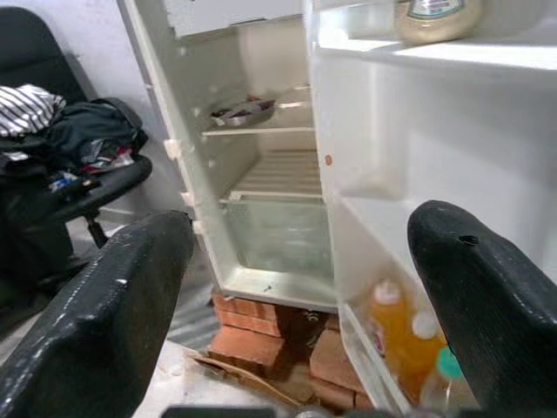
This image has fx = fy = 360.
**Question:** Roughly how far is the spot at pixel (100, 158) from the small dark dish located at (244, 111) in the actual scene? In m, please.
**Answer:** Roughly 0.637 metres

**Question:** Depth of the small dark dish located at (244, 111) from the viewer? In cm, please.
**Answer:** Roughly 79.5 centimetres

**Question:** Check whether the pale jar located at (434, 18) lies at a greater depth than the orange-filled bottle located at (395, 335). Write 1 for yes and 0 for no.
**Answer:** 0

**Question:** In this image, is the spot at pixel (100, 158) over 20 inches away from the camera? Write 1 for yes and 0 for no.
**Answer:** 1

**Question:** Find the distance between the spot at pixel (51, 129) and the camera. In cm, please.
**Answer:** Roughly 114.1 centimetres

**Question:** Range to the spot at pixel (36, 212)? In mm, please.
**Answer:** Roughly 1007 millimetres

